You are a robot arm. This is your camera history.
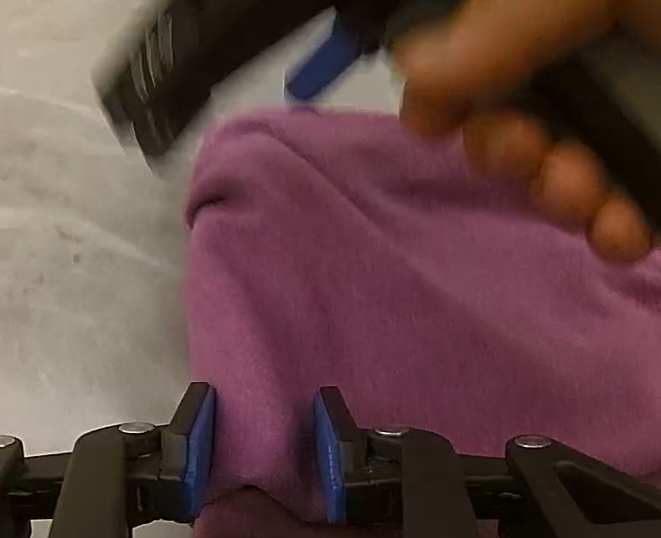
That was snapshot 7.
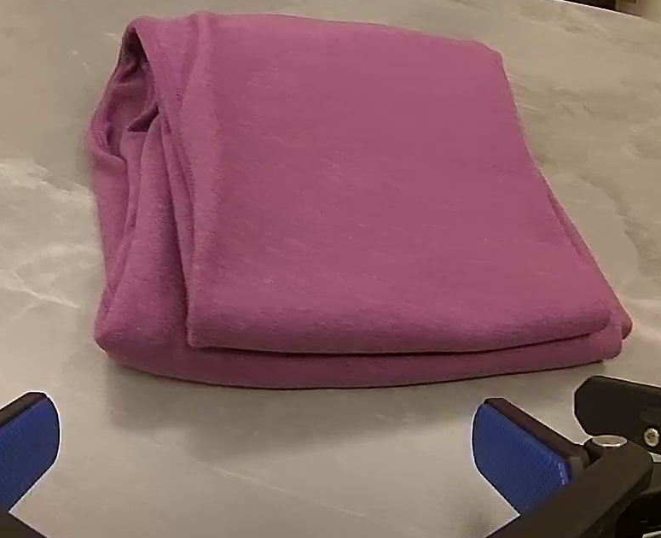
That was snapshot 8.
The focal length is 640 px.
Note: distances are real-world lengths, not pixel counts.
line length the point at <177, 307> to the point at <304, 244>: 5.3 cm
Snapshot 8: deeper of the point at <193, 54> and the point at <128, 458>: the point at <193, 54>
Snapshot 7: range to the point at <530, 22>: 11.0 cm
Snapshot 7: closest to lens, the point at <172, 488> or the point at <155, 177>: the point at <172, 488>
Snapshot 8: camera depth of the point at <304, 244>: 23.8 cm
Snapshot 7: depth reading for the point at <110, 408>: 18.3 cm
